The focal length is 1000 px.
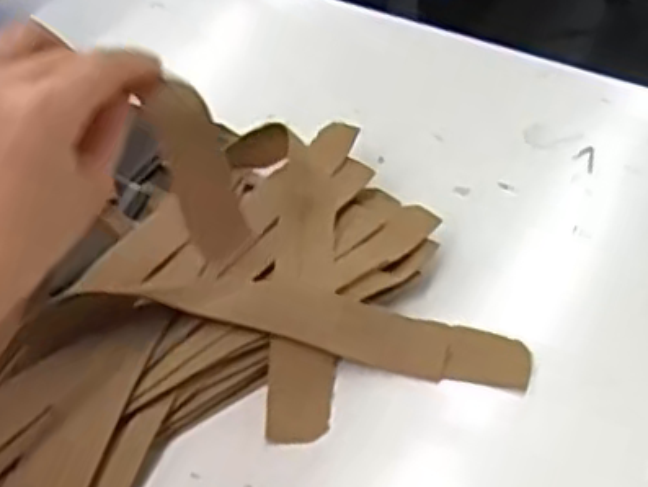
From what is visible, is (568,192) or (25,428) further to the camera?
(568,192)

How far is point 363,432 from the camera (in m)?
0.43

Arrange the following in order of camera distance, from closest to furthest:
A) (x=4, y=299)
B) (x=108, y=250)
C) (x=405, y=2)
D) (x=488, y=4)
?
(x=4, y=299), (x=108, y=250), (x=405, y=2), (x=488, y=4)

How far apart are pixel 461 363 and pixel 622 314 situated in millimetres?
82

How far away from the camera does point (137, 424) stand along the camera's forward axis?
41.6 centimetres

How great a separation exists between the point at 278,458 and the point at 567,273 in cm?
17.2

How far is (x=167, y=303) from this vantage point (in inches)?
18.07

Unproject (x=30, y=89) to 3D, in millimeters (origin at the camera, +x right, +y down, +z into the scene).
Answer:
(-102, -54, 351)

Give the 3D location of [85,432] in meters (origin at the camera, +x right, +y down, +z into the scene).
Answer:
(-0.097, 0.077, 0.409)

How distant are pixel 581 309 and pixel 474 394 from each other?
0.237 feet

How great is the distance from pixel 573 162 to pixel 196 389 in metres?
0.25

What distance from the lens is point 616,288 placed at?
1.555 feet

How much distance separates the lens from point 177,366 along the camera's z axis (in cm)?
43.1

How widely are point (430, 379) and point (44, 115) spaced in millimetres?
201

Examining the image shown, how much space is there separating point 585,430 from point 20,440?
23.4 cm

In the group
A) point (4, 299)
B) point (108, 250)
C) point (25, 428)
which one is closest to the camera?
point (4, 299)

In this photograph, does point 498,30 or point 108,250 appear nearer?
point 108,250

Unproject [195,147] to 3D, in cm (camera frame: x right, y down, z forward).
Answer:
(-5.5, -4.1, 43.3)

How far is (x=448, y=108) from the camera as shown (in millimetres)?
580

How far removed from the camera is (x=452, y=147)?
0.56 meters

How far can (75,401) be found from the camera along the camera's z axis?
1.369 ft

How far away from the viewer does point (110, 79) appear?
37.4 centimetres

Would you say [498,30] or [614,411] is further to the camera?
[498,30]
